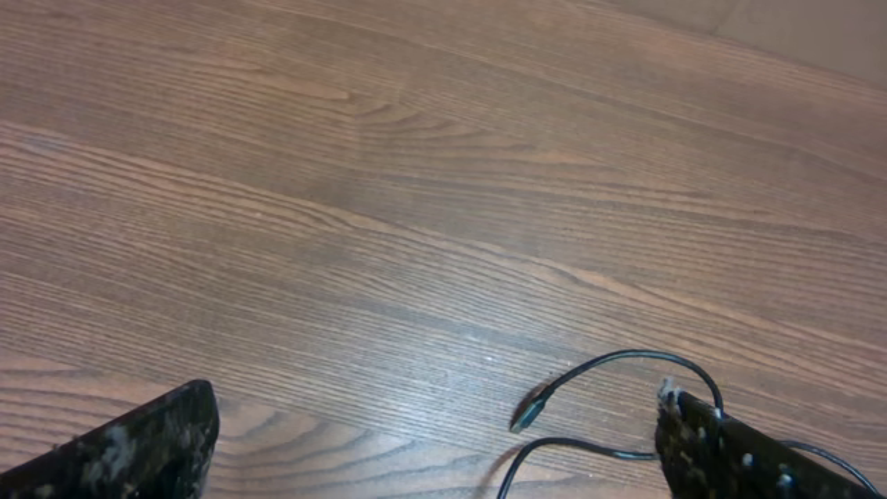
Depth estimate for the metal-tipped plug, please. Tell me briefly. About 13.2 in.
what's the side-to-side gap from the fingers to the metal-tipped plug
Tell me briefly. 2.6 in right, roughly.
